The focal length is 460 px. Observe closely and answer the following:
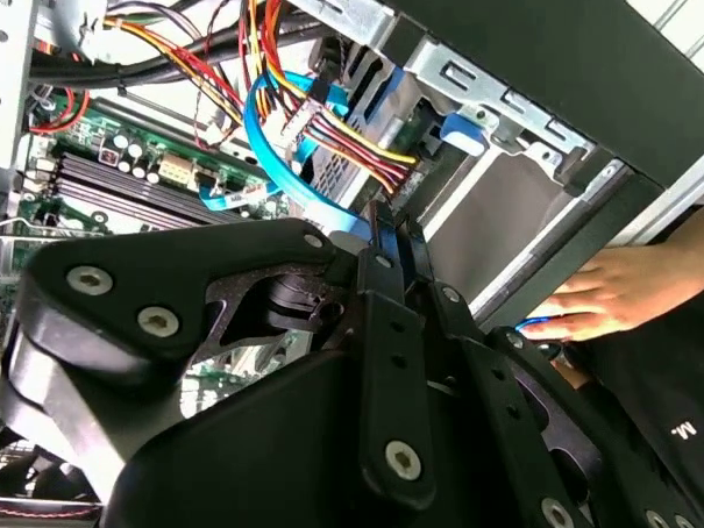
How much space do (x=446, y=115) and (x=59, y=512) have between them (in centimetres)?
35.4

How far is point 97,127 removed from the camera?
0.29 metres

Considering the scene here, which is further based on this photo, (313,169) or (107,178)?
(107,178)

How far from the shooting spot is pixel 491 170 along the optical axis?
276 mm

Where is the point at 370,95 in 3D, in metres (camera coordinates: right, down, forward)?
(0.009, -0.078, 0.213)

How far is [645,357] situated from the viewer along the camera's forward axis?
0.56 metres

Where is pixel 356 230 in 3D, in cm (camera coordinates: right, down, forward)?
(0.2, -1.1, 15.6)

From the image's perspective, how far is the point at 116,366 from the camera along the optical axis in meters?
0.07

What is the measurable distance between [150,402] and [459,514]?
0.164ft

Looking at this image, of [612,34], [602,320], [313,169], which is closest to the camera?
[612,34]

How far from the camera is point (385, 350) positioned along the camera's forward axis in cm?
8.4

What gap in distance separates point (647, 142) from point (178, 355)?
0.18 meters

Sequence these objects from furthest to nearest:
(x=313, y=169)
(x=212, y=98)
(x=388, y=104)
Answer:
(x=313, y=169)
(x=212, y=98)
(x=388, y=104)

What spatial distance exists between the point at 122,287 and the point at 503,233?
0.21 m

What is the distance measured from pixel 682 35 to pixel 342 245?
0.35 metres

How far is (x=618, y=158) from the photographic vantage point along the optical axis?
17.7 cm

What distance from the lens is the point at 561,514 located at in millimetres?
67

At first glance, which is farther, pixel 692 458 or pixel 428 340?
pixel 692 458

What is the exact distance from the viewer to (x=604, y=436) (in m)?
0.10

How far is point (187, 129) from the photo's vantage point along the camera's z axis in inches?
12.17

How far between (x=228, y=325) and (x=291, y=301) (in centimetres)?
1.6

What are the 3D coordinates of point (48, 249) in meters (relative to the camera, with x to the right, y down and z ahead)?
(-0.047, -0.002, 0.072)

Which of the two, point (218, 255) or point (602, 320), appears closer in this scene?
point (218, 255)
